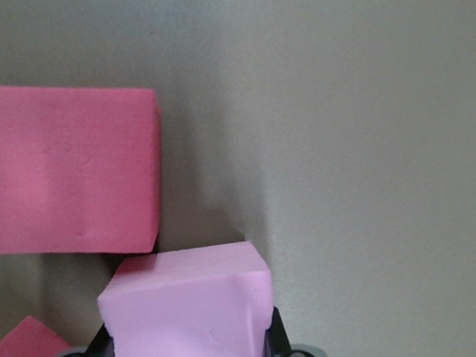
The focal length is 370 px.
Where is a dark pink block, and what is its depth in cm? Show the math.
Location: (69, 168)
Opposite edges: (71, 88), (71, 252)
Size in the image = 252 - 88 = 164 px
Real size ≈ 5.8 cm
Distance from the camera = focal length × real size / size in the image = 370 × 5.8 / 164 = 13.1 cm
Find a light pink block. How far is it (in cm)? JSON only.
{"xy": [188, 340], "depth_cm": 12.8}
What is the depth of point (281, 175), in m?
0.199
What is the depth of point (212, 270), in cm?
13.8
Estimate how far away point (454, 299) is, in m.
0.211
